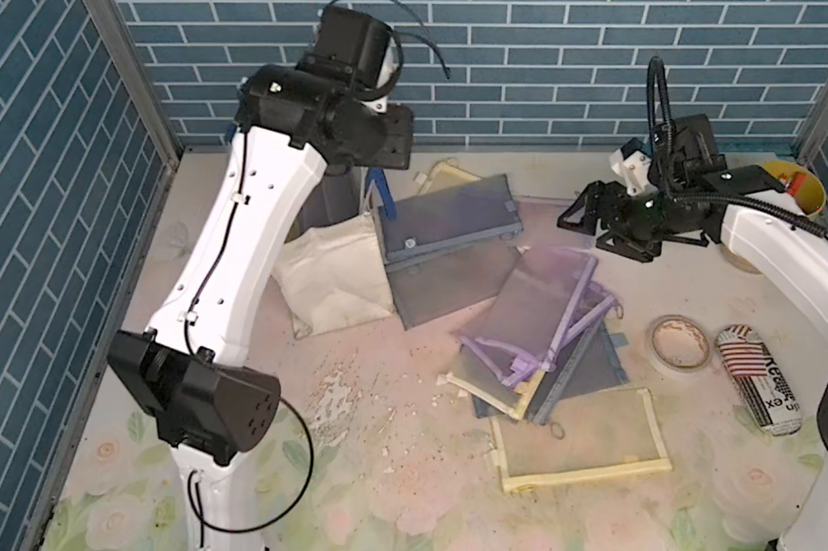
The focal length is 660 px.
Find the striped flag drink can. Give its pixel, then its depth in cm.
(750, 364), 92.7 cm
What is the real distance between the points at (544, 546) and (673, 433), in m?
0.234
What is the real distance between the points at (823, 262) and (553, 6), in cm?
62.3
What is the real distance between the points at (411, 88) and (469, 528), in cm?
70.5
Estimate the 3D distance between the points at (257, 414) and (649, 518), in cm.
54.2
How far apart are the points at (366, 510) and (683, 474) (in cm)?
40.9
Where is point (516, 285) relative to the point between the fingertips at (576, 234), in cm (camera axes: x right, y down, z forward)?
-7.0, 8.4, 12.8
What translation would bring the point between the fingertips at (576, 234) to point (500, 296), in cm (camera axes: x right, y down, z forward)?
-9.7, 9.8, 10.5
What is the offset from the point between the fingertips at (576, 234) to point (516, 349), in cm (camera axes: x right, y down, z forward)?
-7.7, 16.5, 4.2
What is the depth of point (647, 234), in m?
0.790
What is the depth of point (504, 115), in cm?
121.7
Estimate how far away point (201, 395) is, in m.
0.464
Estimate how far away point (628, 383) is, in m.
0.943
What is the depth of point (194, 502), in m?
0.580
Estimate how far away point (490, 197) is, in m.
1.159
